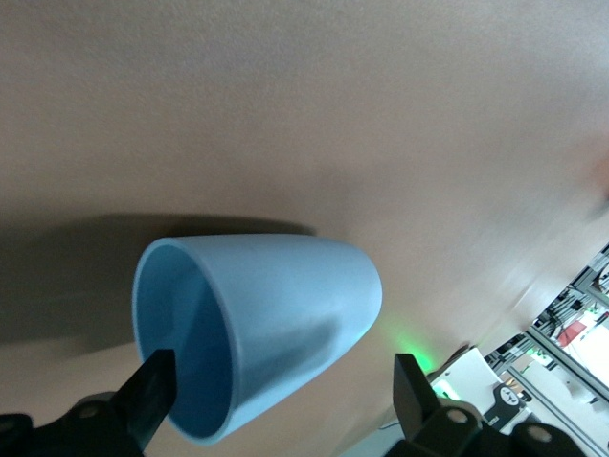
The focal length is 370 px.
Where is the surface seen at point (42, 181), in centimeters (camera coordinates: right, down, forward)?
(-8.4, -1.5, 11.9)

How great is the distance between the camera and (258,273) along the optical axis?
13.2cm

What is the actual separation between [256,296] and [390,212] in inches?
5.97

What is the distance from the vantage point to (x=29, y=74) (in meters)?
0.101

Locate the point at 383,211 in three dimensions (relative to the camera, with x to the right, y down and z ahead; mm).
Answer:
(53, -11, 248)

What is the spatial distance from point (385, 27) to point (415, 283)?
10.31 inches

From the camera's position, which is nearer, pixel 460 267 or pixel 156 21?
pixel 156 21

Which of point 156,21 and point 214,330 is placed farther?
point 214,330

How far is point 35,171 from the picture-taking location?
116 mm

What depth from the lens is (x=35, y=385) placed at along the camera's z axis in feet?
0.561

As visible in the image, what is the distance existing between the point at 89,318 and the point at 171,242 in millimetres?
67

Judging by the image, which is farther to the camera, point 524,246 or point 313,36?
point 524,246

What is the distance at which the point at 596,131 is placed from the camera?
39.9 cm

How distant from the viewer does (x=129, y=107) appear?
0.120 metres

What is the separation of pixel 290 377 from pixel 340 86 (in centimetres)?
12.3

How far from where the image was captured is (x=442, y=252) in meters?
0.357

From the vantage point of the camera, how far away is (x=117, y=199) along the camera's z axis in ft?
0.450

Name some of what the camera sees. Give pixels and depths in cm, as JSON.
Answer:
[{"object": "cup", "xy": [278, 319], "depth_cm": 12.9}]
